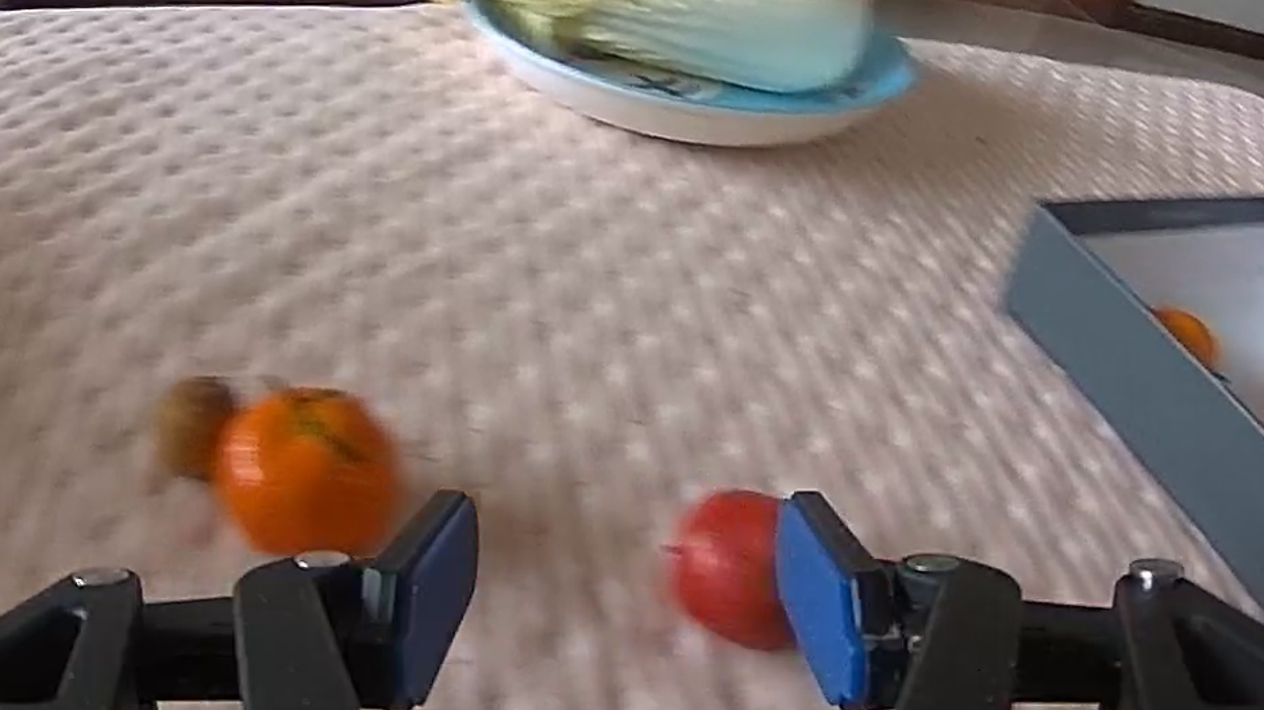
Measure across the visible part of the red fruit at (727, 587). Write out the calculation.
Physical size ≈ 3.3 cm
Edge pixels: (719, 492), (732, 644)
Size in pixels = √((732 - 719)² + (644 - 492)²) = 153 px
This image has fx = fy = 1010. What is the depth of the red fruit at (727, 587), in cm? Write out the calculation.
Depth = focal length · physical size / size in pixels = 1010 · 3.3 / 153 = 21.8 cm
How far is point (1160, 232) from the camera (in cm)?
35.0
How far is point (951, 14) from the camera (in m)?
2.40
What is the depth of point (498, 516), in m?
0.23
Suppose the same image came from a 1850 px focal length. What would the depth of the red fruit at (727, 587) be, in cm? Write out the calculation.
Depth = focal length · physical size / size in pixels = 1850 · 3.3 / 153 = 39.9 cm
